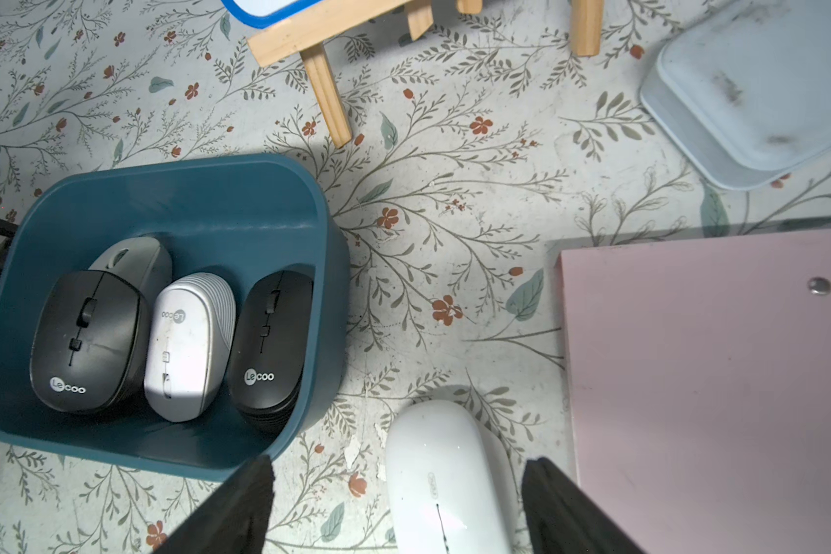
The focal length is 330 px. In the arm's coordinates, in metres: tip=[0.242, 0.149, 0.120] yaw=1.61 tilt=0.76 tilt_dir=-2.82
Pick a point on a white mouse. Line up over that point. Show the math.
White mouse: at (452, 493)
Where the gripper would land: (443, 432)
Gap right in the image ≈ 0.005 m
Gap up in the image ≈ -0.025 m
Image right, in the arm's axes = (cos(yaw), sin(yaw)) = (cos(1.61), sin(1.61)) = (-0.039, 0.999)
Image up, in the arm's axes = (-sin(yaw), cos(yaw)) = (-0.999, -0.039)
Move = gap right · image right + gap up · image up = 0.005 · (-0.039, 0.999) + (-0.025) · (-0.999, -0.039) = (0.025, 0.006) m
New position = tip + move = (0.242, 0.149) + (0.025, 0.006) = (0.267, 0.155) m
Length of the move = √(0.025² + 0.006²) = 0.026 m
Already lined up (within 0.02 m)? 0.026 ≥ 0.02, so no
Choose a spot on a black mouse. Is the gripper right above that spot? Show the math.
Black mouse: at (270, 338)
Where the gripper would land: (443, 432)
Gap right in the image ≈ -0.106 m
Gap up in the image ≈ 0.047 m
Image right, in the arm's axes = (cos(yaw), sin(yaw)) = (cos(1.61), sin(1.61)) = (-0.039, 0.999)
Image up, in the arm's axes = (-sin(yaw), cos(yaw)) = (-0.999, -0.039)
Move = gap right · image right + gap up · image up = -0.106 · (-0.039, 0.999) + 0.047 · (-0.999, -0.039) = (-0.043, -0.108) m
New position = tip + move = (0.242, 0.149) + (-0.043, -0.108) = (0.199, 0.041) m
Length of the move = √((-0.043)² + (-0.108)²) = 0.116 m
Lined up (within 0.02 m)? 0.116 ≥ 0.02, so no
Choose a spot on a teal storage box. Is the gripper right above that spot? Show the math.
Teal storage box: at (237, 214)
Where the gripper would land: (443, 432)
Gap right in the image ≈ -0.159 m
Gap up in the image ≈ 0.140 m
Image right, in the arm's axes = (cos(yaw), sin(yaw)) = (cos(1.61), sin(1.61)) = (-0.039, 0.999)
Image up, in the arm's axes = (-sin(yaw), cos(yaw)) = (-0.999, -0.039)
Move = gap right · image right + gap up · image up = -0.159 · (-0.039, 0.999) + 0.140 · (-0.999, -0.039) = (-0.134, -0.164) m
New position = tip + move = (0.242, 0.149) + (-0.134, -0.164) = (0.108, -0.015) m
Length of the move = √((-0.134)² + (-0.164)²) = 0.212 m
Lined up (within 0.02 m)? 0.212 ≥ 0.02, so no
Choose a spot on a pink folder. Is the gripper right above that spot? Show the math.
Pink folder: at (725, 369)
Where the gripper would land: (443, 432)
Gap right in the image ≈ 0.137 m
Gap up in the image ≈ 0.032 m
Image right, in the arm's axes = (cos(yaw), sin(yaw)) = (cos(1.61), sin(1.61)) = (-0.039, 0.999)
Image up, in the arm's axes = (-sin(yaw), cos(yaw)) = (-0.999, -0.039)
Move = gap right · image right + gap up · image up = 0.137 · (-0.039, 0.999) + 0.032 · (-0.999, -0.039) = (-0.037, 0.136) m
New position = tip + move = (0.242, 0.149) + (-0.037, 0.136) = (0.205, 0.285) m
Length of the move = √((-0.037)² + 0.136²) = 0.141 m
Lined up (within 0.02 m)? 0.141 ≥ 0.02, so no
